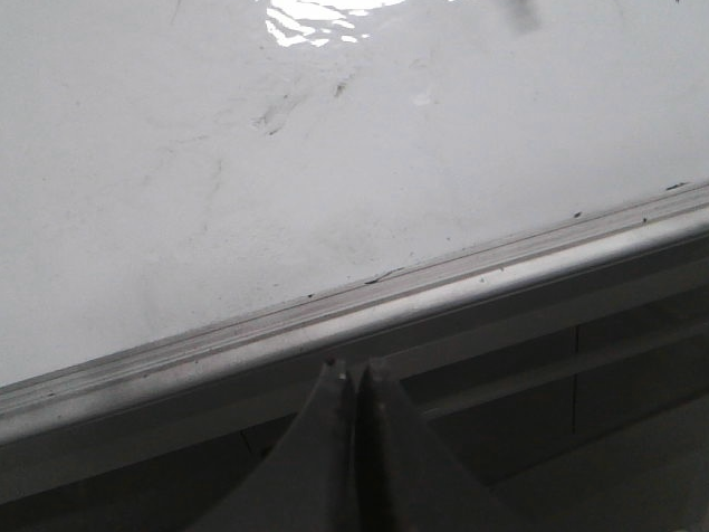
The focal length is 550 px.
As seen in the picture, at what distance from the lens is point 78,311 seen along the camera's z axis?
0.680 ft

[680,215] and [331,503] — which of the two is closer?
[331,503]

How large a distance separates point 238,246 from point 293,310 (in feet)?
0.11

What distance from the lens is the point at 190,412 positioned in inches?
8.26

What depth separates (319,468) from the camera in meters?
0.07

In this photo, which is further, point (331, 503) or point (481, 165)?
point (481, 165)

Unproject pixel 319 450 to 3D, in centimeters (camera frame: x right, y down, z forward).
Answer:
(-0.5, 2.6, 7.8)

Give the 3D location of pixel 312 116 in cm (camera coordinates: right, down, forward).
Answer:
(-1.7, -5.9, 21.5)

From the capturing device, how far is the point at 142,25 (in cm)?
21.4

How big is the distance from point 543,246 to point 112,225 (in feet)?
0.54

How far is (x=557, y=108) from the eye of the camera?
0.715 ft

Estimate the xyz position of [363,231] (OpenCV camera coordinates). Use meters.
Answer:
(0.003, -0.013, 0.213)

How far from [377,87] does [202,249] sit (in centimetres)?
9.3

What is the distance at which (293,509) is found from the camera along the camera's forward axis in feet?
0.21

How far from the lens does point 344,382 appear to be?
9.9 centimetres

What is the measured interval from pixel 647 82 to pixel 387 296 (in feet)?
0.45

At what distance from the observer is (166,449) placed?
0.730 feet

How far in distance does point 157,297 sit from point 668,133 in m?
0.21

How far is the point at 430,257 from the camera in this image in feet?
0.70

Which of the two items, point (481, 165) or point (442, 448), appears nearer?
point (442, 448)

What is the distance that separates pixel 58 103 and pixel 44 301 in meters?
0.08
